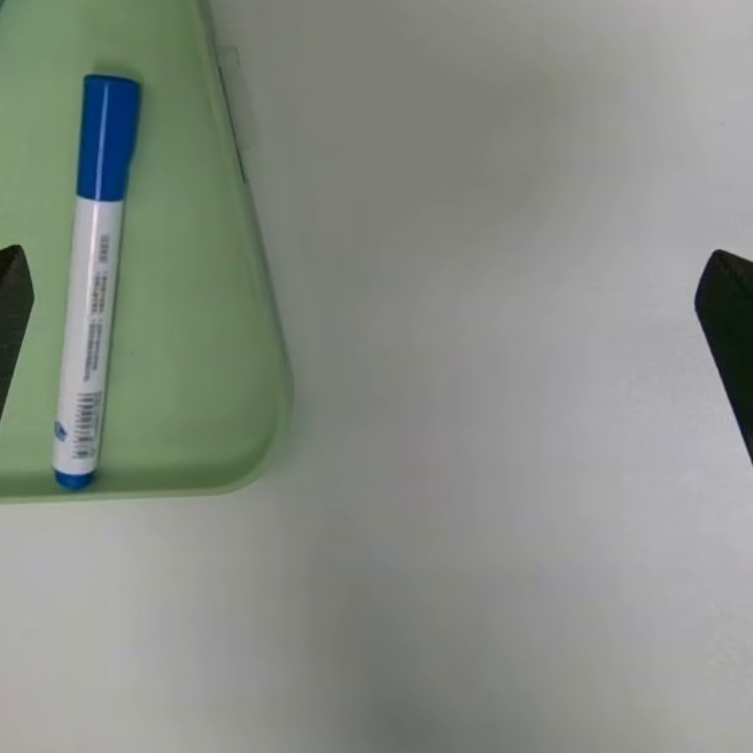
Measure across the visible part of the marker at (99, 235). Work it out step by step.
Real size ≈ 14.4 cm
Opposite edges: (77, 490), (113, 77)
Size in pixels = √((113 − 77)² + (490 − 77)²) = 415 px
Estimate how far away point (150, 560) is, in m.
0.327
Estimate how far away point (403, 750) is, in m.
0.304
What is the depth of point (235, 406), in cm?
29.4
